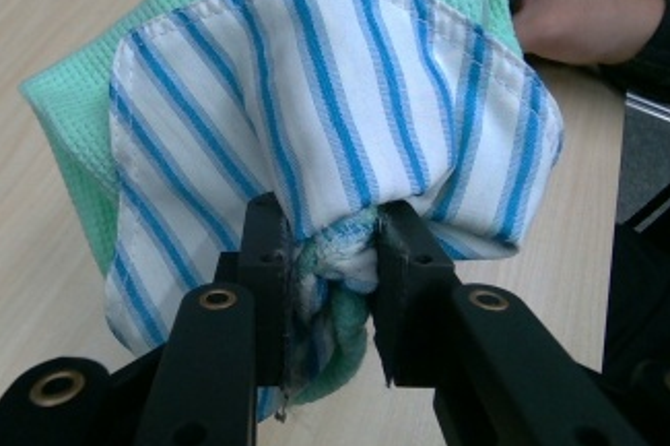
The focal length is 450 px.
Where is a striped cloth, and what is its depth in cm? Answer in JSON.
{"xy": [314, 87], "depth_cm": 8.9}
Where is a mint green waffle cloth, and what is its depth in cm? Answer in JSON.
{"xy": [67, 91], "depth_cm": 12.1}
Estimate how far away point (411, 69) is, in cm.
9.1
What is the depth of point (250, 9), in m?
0.096
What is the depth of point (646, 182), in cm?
120.3
